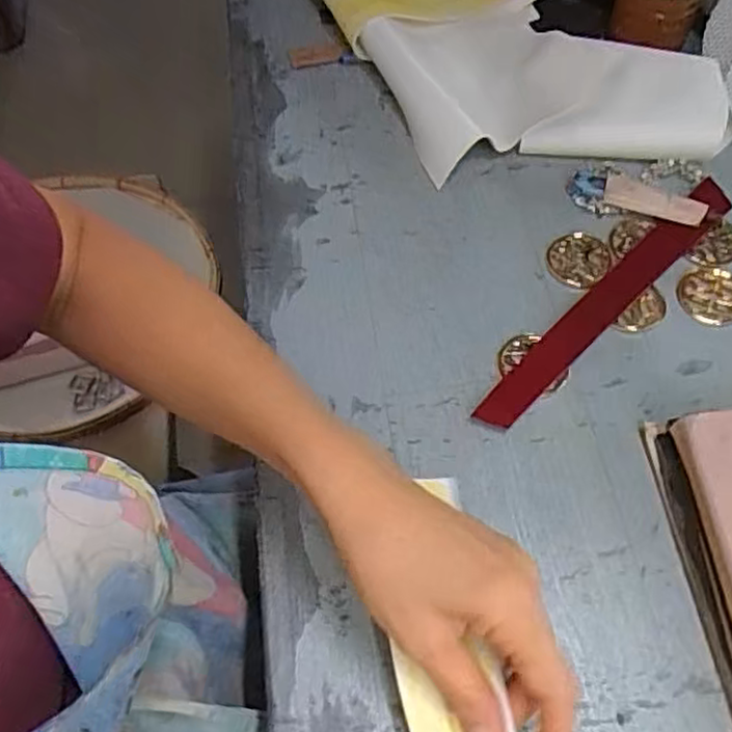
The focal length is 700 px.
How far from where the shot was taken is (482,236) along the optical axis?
1.692 ft

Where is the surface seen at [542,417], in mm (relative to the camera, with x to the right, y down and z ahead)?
(111, 33, 438)

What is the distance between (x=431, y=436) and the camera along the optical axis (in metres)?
0.44

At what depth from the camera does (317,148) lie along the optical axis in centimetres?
56.8

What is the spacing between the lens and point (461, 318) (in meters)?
0.48

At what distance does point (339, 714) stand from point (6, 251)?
0.919ft

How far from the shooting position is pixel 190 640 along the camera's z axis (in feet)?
1.43

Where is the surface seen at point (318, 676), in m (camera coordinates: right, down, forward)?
(-0.025, 0.166, 0.373)

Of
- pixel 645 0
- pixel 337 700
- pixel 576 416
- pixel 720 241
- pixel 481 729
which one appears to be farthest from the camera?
pixel 645 0

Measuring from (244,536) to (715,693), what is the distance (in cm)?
35.4

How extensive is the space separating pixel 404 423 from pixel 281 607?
0.436 feet

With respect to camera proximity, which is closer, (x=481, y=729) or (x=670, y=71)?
(x=481, y=729)

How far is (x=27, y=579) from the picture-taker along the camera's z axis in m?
0.27

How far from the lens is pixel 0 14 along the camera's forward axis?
167.6 cm

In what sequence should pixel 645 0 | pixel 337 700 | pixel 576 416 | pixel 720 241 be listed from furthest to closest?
pixel 645 0 > pixel 720 241 > pixel 576 416 > pixel 337 700

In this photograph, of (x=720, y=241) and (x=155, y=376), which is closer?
(x=155, y=376)

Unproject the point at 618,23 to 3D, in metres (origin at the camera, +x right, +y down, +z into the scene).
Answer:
(0.210, -0.285, 0.585)

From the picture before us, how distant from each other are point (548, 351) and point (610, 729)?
22.3 centimetres

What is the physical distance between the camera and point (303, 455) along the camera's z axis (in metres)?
0.32

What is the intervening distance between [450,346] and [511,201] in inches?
5.48

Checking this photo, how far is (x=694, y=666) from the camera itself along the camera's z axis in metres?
0.37

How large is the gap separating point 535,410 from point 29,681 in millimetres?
305

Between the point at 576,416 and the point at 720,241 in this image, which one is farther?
the point at 720,241
